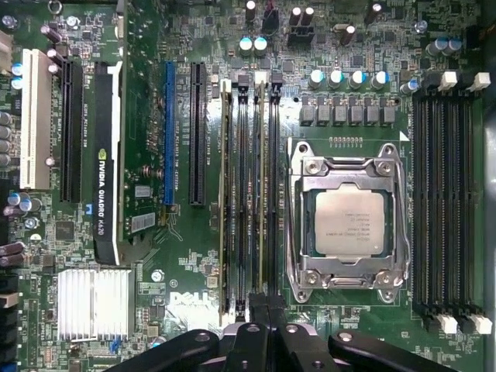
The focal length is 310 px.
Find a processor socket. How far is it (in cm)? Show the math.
Position in the image: (346, 221)
Endpoints: (349, 184), (349, 256)
Size in the image = 256 - 184 = 72 px
Actual size: about 4.5 cm
Distance = focal length * actual size / size in the image = 310 * 4.5 / 72 = 19.4 cm
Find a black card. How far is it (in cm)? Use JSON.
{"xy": [107, 155], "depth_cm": 12.9}
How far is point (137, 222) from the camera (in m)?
0.144
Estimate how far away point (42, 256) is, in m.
0.197
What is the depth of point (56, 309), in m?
0.197
